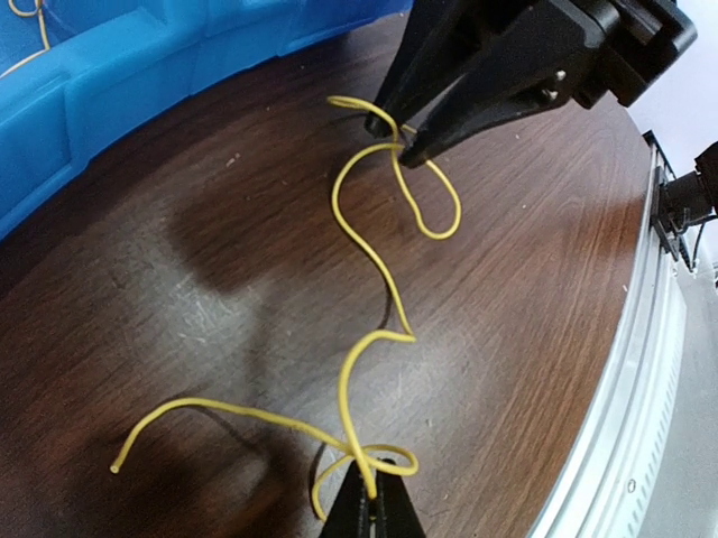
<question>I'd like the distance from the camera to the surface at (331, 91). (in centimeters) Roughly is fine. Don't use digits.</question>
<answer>sixteen centimetres</answer>
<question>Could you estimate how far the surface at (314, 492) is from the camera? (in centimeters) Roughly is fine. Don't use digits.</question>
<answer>eleven centimetres</answer>
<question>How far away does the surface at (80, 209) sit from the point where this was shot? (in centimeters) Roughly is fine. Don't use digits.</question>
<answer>ten centimetres</answer>
